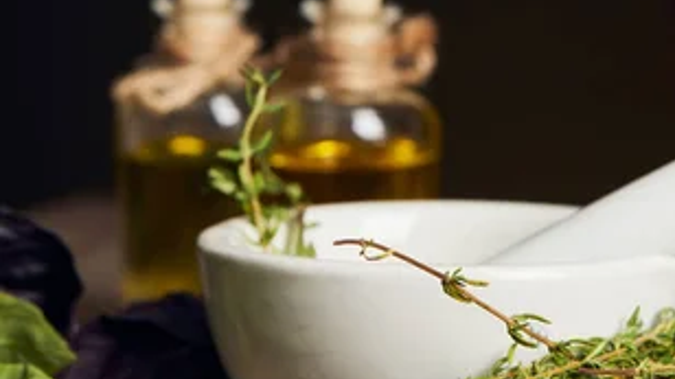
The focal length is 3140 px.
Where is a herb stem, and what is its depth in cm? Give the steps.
Pixel: (448, 285)
Opposite edges: (342, 237), (555, 345)
Size in pixels = √((555 − 342)² + (345 − 237)²) = 239 px
Physical size ≈ 5.0 cm
Depth = focal length × physical size ÷ size in pixels = 3140 × 5.0 ÷ 239 = 65.7 cm
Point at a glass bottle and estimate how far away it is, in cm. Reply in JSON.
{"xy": [178, 128], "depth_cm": 90.6}
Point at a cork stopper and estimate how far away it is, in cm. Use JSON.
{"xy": [204, 5], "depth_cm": 91.4}
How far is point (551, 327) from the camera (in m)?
0.692
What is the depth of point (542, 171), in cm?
117.0
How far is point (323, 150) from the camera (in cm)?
88.1
